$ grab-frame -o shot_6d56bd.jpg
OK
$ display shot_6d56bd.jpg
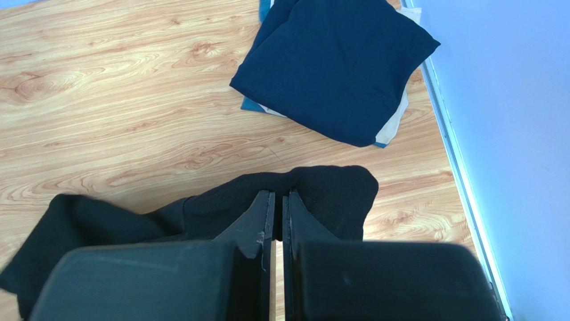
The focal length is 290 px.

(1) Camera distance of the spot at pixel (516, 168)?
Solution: 15.8 inches
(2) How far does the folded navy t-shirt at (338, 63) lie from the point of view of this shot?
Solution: 15.6 inches
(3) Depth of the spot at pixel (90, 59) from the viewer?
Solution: 19.2 inches
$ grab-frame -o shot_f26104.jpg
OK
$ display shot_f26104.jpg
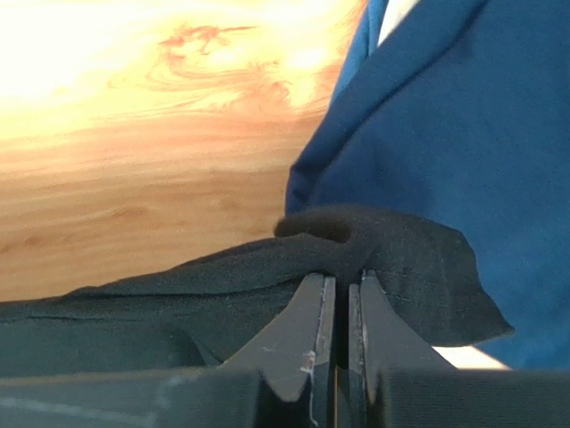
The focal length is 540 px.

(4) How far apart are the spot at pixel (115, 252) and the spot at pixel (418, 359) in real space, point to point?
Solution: 12.0 inches
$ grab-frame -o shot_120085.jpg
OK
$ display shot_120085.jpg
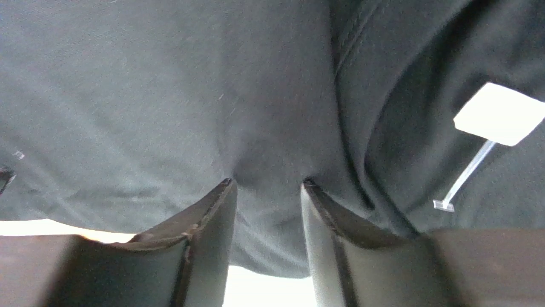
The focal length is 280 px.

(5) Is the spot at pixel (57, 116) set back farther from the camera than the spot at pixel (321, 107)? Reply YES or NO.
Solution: YES
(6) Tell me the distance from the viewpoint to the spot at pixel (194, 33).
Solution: 4.6 inches
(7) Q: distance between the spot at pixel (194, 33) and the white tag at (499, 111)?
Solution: 4.9 inches
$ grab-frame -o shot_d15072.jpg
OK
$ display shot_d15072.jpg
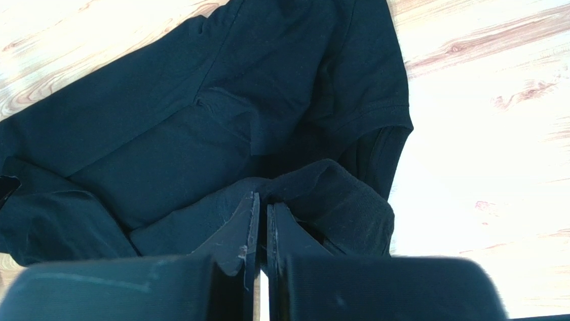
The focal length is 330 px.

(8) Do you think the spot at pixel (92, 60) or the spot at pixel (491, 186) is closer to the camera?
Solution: the spot at pixel (491, 186)
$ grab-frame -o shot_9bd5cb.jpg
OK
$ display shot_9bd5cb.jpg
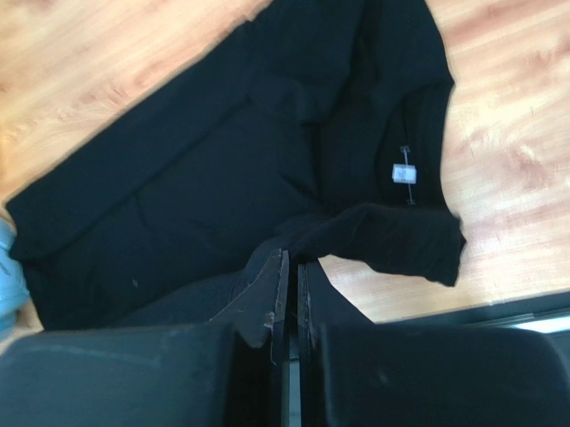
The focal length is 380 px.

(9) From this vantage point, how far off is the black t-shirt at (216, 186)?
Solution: 18.2 inches
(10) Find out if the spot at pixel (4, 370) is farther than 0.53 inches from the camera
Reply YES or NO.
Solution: YES
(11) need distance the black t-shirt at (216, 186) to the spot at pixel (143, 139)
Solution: 4.9 inches
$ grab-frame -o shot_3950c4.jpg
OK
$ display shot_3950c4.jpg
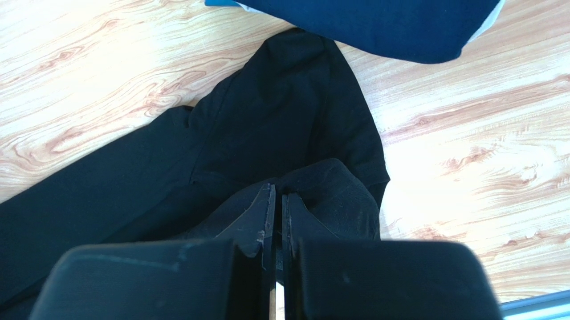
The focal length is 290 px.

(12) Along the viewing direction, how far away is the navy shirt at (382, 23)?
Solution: 7.7 inches
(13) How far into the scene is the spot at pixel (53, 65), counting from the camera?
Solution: 11.8 inches
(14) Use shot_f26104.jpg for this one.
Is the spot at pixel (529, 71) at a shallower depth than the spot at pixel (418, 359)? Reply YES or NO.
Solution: NO
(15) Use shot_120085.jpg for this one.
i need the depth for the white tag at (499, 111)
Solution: 3.9 inches
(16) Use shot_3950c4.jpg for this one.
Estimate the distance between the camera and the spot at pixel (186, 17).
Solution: 11.0 inches
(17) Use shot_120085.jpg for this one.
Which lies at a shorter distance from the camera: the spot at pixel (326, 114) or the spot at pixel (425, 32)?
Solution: the spot at pixel (425, 32)
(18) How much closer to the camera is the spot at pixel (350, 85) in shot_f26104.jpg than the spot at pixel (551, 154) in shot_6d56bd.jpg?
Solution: 2.8 inches
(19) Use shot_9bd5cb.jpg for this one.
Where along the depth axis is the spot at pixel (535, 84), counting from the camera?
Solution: 12.9 inches
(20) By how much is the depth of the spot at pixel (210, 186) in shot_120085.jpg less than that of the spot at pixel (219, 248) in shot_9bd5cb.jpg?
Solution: 10.8 inches
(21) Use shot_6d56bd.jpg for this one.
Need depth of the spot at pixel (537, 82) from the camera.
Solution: 13.7 inches
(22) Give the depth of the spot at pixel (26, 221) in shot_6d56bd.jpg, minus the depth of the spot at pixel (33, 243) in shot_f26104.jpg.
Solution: 3.6 inches
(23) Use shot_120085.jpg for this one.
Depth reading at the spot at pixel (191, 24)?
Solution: 4.5 inches
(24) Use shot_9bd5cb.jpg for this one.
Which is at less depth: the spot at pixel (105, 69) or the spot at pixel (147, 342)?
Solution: the spot at pixel (147, 342)
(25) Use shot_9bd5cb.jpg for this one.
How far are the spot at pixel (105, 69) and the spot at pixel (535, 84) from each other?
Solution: 20.1 inches
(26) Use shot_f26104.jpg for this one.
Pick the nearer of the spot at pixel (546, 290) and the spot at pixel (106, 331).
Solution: the spot at pixel (546, 290)
